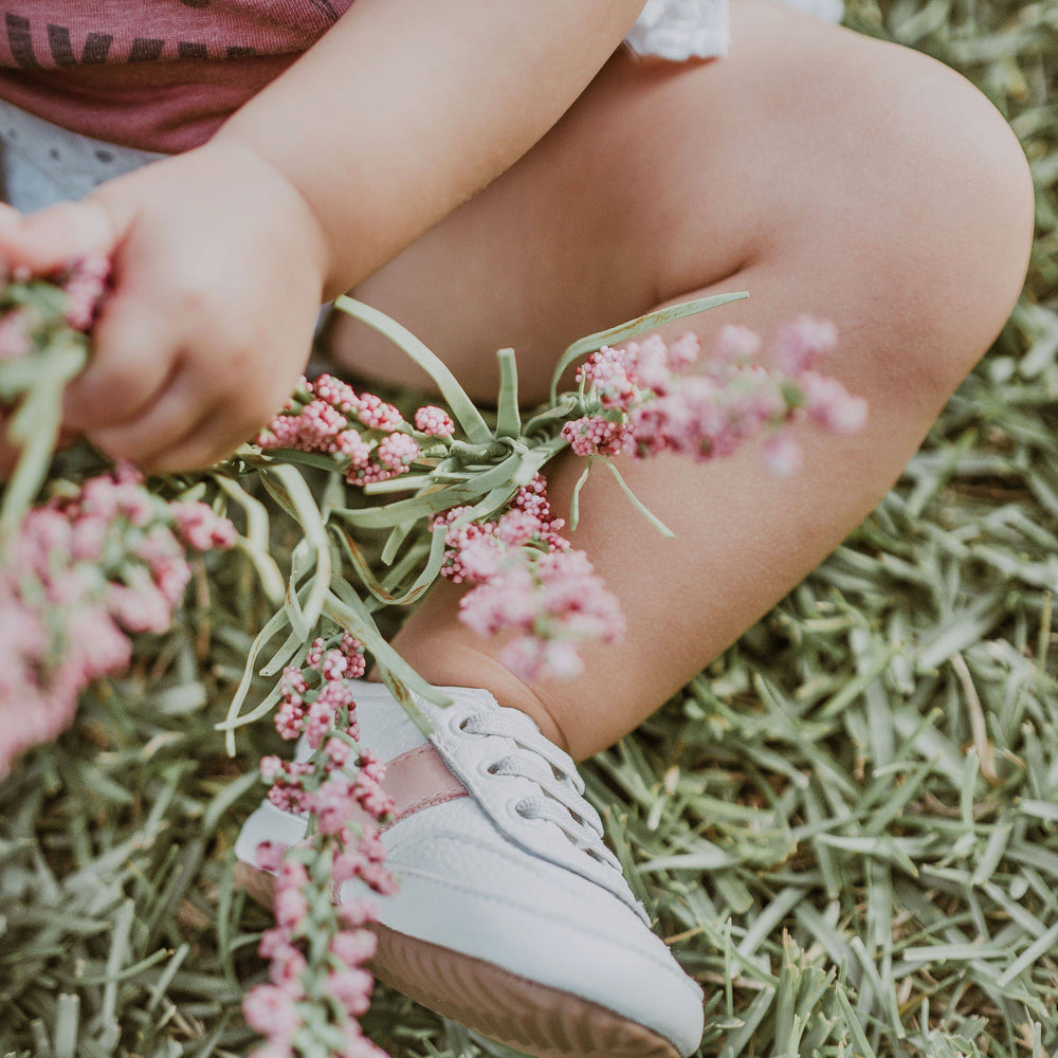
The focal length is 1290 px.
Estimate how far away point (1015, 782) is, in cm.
48.1
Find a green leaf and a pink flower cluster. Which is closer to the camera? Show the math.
Green leaf: at (636, 329), depth: about 33.3 cm
Pink flower cluster: at (712, 397), depth: about 26.5 cm
Compare the depths: 26.5 < 33.3
Answer: pink flower cluster
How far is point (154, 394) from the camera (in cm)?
29.1
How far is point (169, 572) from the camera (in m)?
0.267
